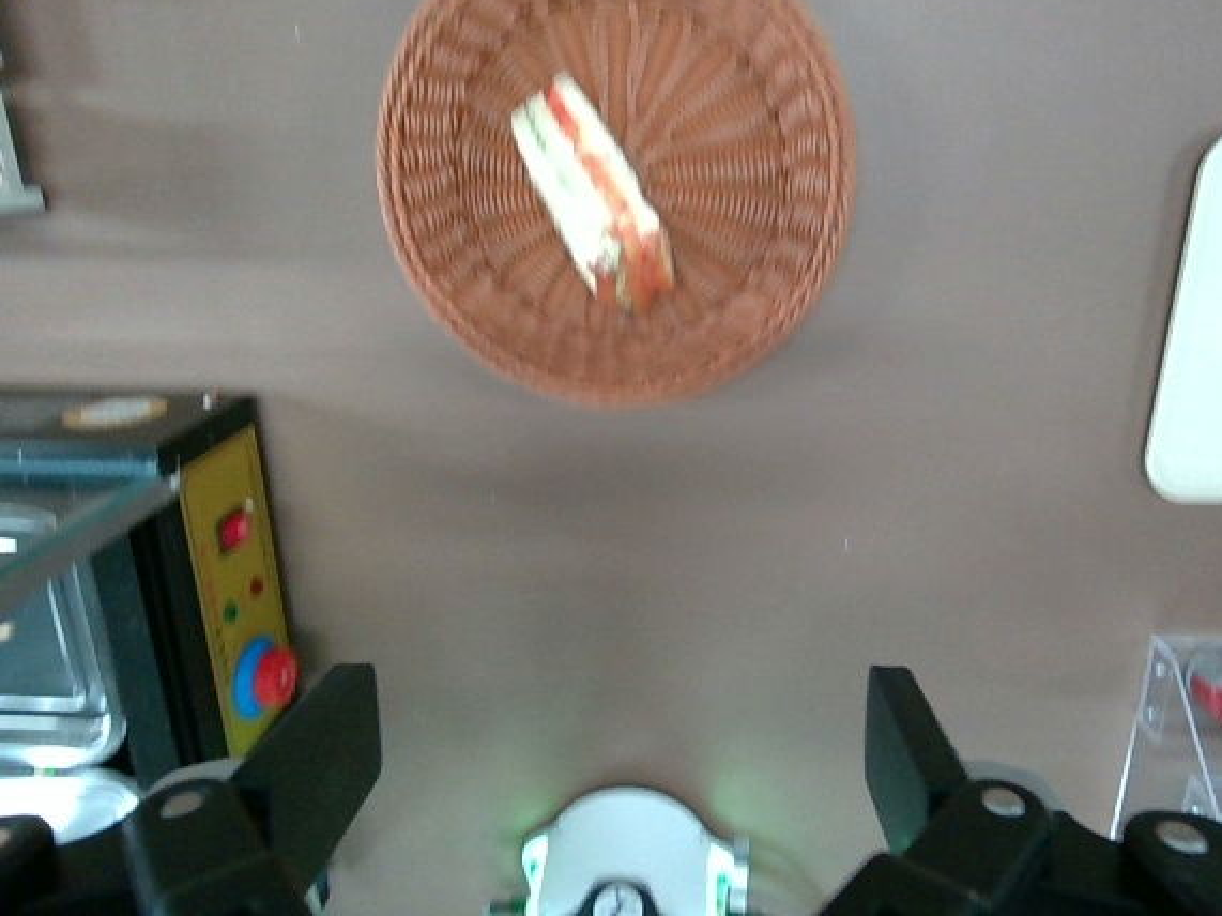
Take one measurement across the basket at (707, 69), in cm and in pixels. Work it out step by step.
Actual size ~ 29.2 cm
Opposite edges: (377, 159), (852, 159)
Size in the image = 852 - 377 = 475 px
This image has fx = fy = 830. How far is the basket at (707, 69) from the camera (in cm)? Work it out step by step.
Depth = focal length * actual size / size in the image = 830 * 29.2 / 475 = 51.0 cm
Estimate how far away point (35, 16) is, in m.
0.536
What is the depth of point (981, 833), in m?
0.099
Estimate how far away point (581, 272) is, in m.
0.574
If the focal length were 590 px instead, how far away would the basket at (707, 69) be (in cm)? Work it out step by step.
Depth = focal length * actual size / size in the image = 590 * 29.2 / 475 = 36.3 cm
